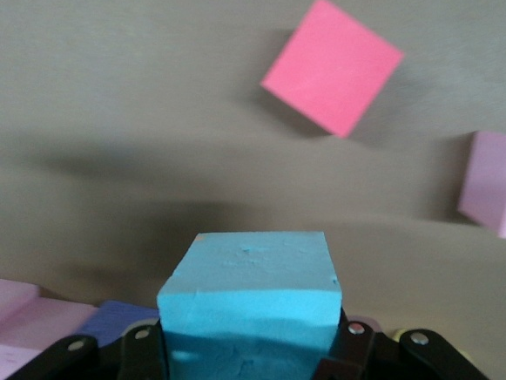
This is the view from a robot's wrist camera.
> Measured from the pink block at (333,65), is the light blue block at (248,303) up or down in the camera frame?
down
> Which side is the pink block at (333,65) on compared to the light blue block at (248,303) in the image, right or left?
right
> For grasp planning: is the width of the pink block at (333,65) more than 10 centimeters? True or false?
False
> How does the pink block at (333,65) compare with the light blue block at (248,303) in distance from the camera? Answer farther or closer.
farther
